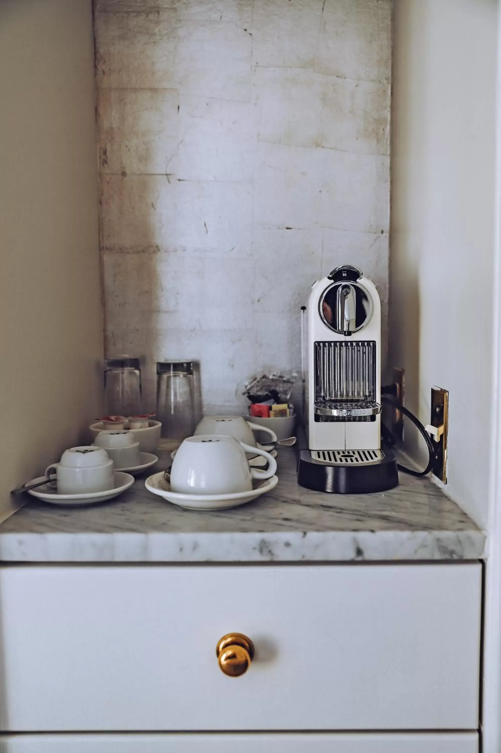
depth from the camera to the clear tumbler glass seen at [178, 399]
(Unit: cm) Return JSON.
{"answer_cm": 134.5}
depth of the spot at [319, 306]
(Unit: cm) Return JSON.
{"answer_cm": 110.8}
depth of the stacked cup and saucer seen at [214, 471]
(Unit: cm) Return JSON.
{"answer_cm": 95.8}
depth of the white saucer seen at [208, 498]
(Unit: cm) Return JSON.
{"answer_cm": 94.3}
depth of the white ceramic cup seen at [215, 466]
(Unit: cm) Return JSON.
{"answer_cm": 95.9}
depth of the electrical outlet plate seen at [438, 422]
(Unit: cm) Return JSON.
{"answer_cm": 105.7}
